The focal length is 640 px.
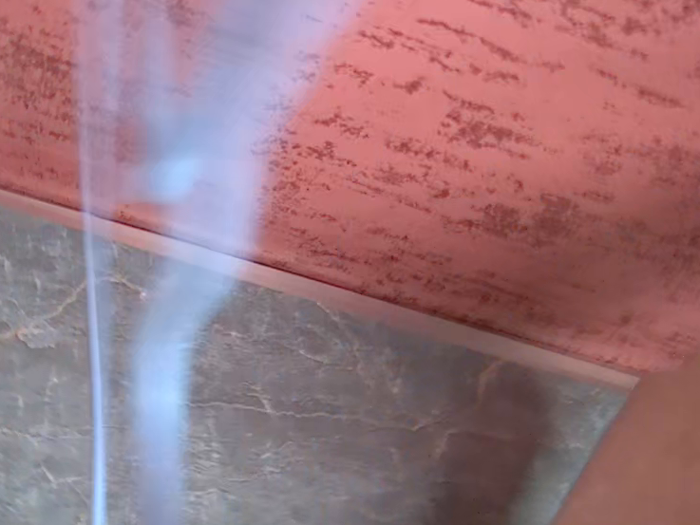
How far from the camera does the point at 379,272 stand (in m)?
0.561

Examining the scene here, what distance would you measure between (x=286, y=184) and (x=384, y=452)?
19.6cm

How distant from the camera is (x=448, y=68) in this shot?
397 millimetres

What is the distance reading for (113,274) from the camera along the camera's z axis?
0.450m

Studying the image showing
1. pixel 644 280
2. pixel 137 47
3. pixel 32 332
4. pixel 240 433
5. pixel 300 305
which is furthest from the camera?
pixel 644 280

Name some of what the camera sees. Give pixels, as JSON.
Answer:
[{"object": "thin blue wire hanger", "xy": [95, 424]}]

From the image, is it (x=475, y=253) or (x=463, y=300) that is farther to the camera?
(x=463, y=300)

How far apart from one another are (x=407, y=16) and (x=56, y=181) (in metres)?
0.268

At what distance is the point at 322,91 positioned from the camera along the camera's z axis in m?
0.404

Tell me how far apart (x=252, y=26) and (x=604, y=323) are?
0.394 meters

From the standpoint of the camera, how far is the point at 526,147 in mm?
450

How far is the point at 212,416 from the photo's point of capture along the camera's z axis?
44.1 centimetres

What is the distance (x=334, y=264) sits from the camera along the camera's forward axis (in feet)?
1.809

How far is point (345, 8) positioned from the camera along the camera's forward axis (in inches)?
14.16

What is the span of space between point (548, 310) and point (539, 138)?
198 millimetres

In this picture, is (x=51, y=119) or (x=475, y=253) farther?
(x=475, y=253)

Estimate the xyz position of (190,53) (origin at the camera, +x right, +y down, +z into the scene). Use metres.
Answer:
(-0.093, -0.115, 0.374)

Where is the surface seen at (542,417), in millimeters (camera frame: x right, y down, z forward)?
(141, 118, 587)
